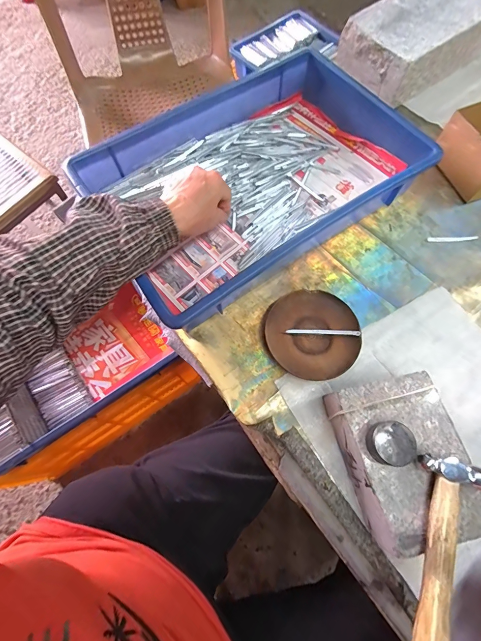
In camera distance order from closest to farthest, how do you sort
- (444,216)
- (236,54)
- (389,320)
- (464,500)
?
(464,500), (389,320), (444,216), (236,54)

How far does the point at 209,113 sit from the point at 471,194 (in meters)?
0.406

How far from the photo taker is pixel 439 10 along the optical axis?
0.499 metres

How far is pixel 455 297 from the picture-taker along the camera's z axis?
419 millimetres

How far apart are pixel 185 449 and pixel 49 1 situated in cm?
87.5

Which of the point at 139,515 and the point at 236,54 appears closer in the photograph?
the point at 139,515

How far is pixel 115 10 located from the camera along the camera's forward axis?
70.1cm

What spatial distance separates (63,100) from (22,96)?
0.555 feet

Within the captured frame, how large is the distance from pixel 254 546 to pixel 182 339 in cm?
68.8

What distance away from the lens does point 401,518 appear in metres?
0.277

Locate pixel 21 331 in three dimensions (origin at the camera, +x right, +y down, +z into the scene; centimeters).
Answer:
(-18.4, 0.9, 26.4)

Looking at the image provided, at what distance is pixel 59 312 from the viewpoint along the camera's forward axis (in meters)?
0.274

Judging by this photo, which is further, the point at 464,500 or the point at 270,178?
the point at 270,178

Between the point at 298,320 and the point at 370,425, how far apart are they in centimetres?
15.0

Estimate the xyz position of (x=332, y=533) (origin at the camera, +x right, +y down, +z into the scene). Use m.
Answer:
(0.098, 0.226, 0.332)

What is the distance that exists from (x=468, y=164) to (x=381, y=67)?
0.218 meters

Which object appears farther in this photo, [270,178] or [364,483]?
[270,178]

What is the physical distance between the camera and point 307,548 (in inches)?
30.30

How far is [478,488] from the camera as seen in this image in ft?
0.912

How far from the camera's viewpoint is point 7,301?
249 millimetres

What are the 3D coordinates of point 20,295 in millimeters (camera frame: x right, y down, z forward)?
(-178, -20, 253)

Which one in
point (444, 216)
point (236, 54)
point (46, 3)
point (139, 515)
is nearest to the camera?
point (139, 515)

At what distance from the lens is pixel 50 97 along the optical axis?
4.309 feet
